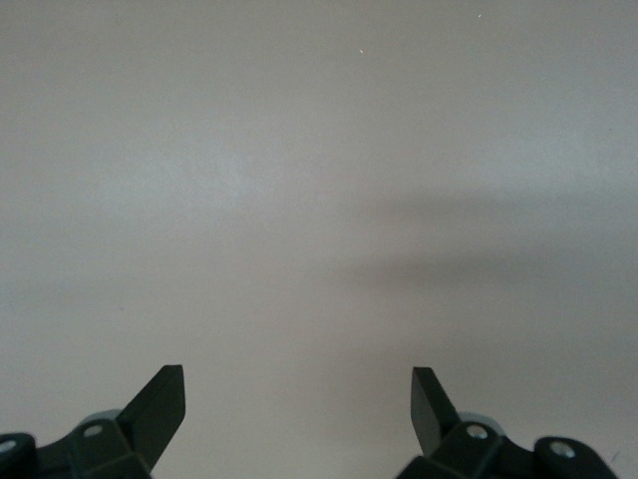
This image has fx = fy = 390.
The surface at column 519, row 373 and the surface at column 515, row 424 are 9.3 centimetres apart.
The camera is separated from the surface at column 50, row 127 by 52.6 centimetres.
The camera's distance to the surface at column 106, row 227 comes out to 54.3 centimetres.
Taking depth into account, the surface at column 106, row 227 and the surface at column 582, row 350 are 69.3 centimetres apart.
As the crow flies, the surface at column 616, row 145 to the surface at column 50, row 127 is 75.1 centimetres.
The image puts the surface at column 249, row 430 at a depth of 58.2 centimetres.
